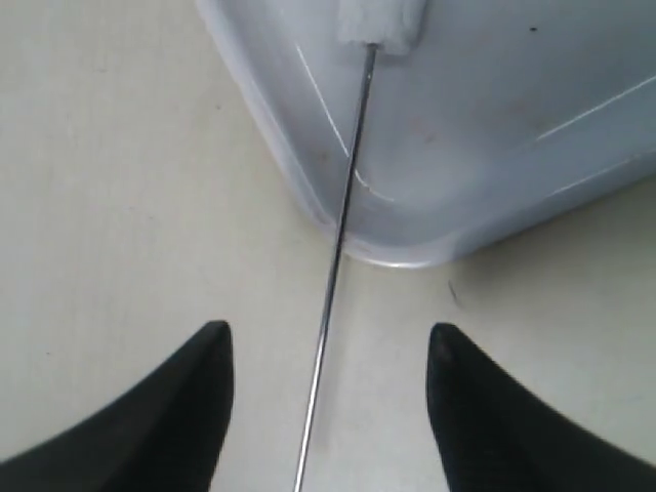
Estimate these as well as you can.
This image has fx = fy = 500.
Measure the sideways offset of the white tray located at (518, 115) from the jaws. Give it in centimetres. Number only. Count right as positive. +4.8
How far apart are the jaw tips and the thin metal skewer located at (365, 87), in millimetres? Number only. 75
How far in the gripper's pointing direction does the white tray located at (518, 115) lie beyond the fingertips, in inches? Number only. 1.3
